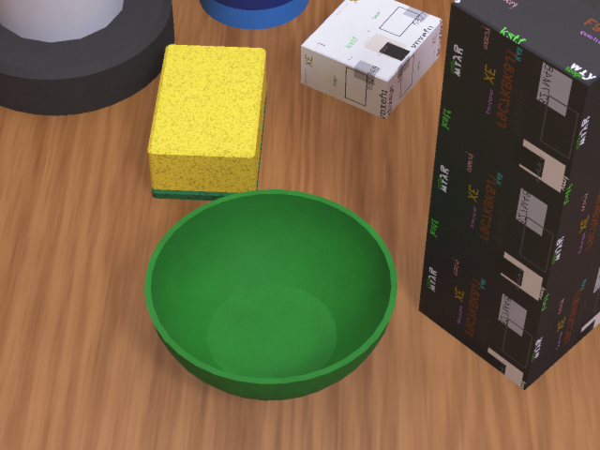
Give me the range from the camera to the surface at (542, 34). Report lengths in millimeters. Leave out the unit.
=> 551
If you measured straight from the box at (370, 53) to the sponge at (208, 122) with a ruler, what would you get? Report lengths in millimeters. Leave out the unit.
=> 109
Tell me the distance from the viewpoint to the box at (370, 53). Report lengths in millimeters. Leave out the unit.
=> 796
What's the distance from my viewpoint to the bowl at (271, 292)? Report lengths in millimeters. Leave out the unit.
=> 712
Estimate depth: the surface at (39, 64). Report lengths in millimeters. Leave out the unit.
=> 782
Distance from camera to the sponge at (208, 122): does it exceed 450 mm? Write 1 for yes and 0 for no.
=> 1
Need depth of the surface at (187, 134) from the camera. Report lengths in millimeters. Leave out the unit.
=> 742
